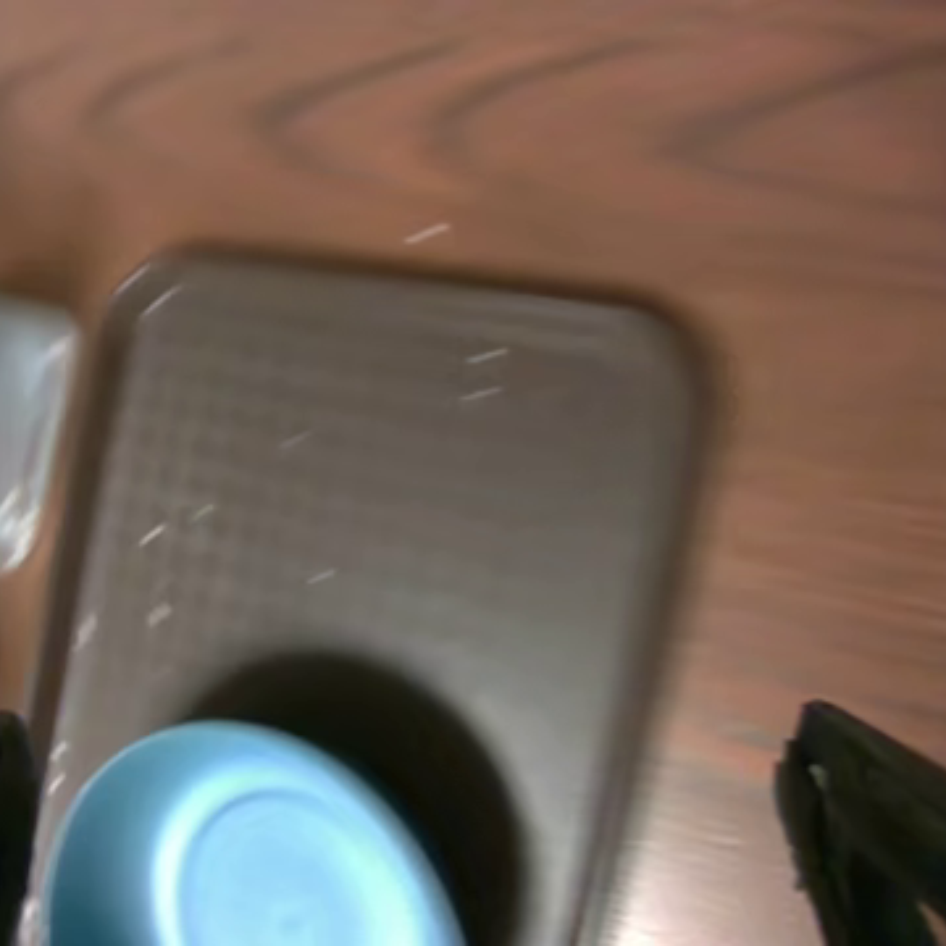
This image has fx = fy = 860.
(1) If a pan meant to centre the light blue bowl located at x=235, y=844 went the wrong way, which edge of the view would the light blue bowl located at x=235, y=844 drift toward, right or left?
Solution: left
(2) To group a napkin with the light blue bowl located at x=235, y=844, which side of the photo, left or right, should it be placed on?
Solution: left
